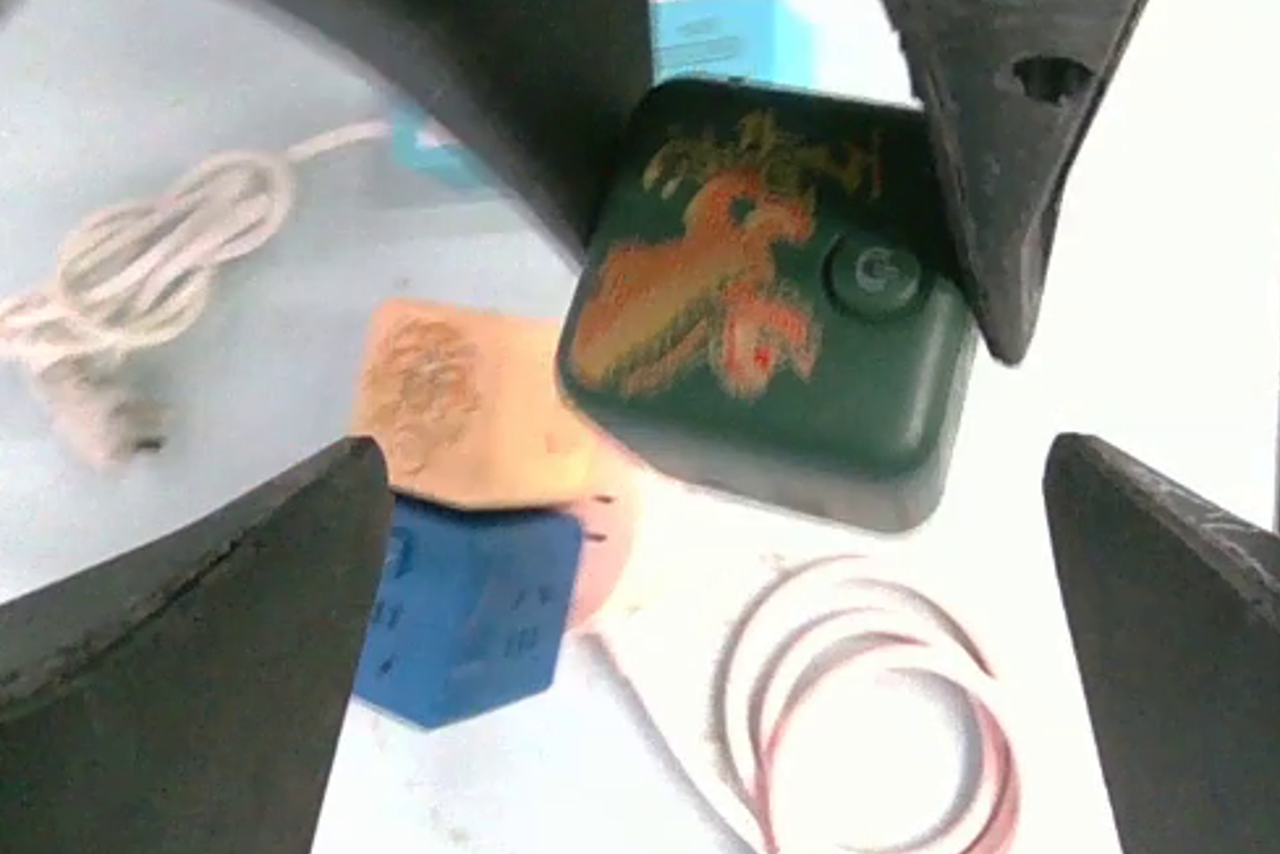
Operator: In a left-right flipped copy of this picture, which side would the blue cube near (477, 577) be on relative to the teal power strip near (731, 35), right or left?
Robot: Right
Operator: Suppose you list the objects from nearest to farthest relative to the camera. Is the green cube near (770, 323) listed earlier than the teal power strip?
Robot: Yes
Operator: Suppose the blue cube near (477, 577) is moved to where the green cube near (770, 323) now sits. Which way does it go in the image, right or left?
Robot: Right
